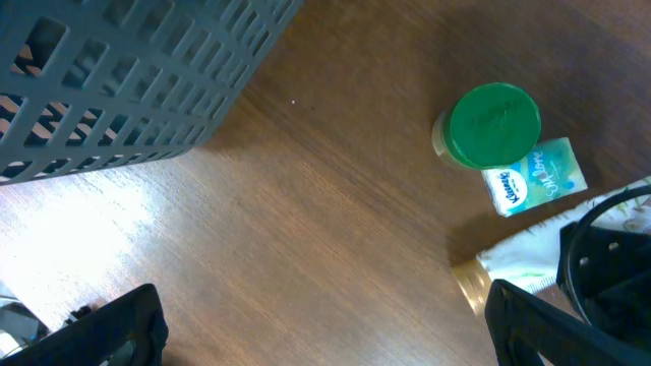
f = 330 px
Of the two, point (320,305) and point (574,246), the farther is point (320,305).
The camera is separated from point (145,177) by thirty-nine centimetres.
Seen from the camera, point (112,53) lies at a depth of sixteen centimetres.
